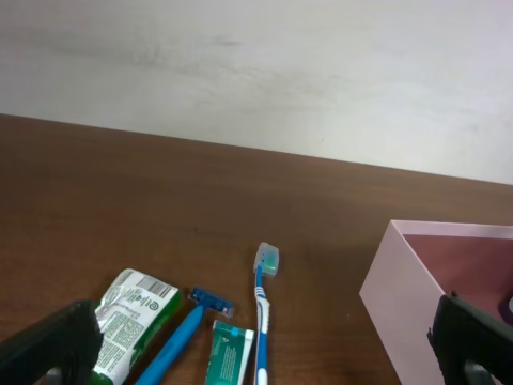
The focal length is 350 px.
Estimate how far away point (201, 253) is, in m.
0.365
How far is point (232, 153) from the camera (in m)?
0.595
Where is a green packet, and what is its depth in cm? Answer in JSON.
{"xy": [141, 301], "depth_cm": 26.1}
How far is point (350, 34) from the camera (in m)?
0.538
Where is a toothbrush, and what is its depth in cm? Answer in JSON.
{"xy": [266, 255], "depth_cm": 36.0}
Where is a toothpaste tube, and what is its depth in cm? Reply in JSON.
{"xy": [233, 338], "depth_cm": 27.1}
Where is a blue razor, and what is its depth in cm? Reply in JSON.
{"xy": [210, 301], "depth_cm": 30.0}
